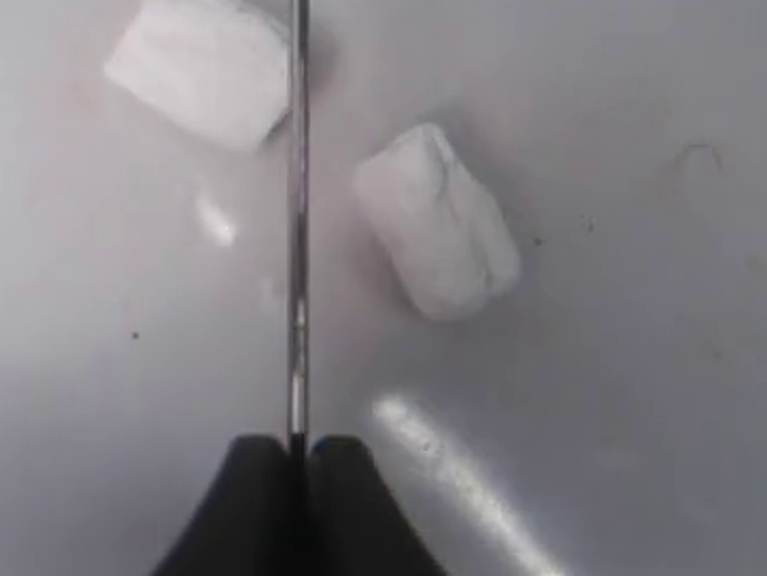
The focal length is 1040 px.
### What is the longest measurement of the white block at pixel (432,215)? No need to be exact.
3 cm

